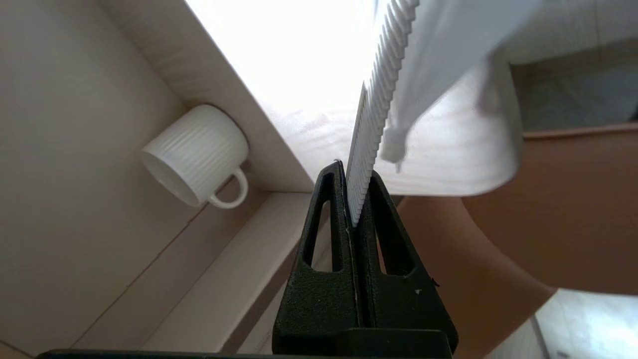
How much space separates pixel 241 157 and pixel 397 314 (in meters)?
0.357

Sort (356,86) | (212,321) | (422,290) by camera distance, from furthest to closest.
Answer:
(212,321), (356,86), (422,290)

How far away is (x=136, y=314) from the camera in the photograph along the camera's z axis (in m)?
0.374

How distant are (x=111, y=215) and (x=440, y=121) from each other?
370mm

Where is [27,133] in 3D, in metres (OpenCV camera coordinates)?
(-0.304, -0.048, 0.330)

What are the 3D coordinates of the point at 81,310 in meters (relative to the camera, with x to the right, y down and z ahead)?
(-0.267, 0.144, 0.353)

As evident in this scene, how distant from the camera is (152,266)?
39.8 cm

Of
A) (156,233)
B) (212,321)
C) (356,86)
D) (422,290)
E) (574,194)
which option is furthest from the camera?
(574,194)

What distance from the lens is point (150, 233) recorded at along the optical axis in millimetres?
401

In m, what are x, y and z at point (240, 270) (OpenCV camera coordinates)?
(-0.092, 0.103, 0.368)

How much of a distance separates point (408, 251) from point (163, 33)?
37.3 centimetres

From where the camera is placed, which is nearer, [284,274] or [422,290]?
[422,290]

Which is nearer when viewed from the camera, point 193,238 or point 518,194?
point 193,238

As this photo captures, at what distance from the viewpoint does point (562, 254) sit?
2.111 feet

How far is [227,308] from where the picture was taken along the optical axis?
1.080ft

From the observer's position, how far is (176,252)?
1.349 feet

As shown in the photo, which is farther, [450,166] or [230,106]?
[230,106]

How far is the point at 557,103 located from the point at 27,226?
3.918 feet

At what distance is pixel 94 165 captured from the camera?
366mm

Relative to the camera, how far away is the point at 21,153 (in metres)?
0.327

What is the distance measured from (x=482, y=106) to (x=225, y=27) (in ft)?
0.744

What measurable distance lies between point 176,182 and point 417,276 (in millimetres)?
353

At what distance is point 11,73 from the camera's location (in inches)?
12.71
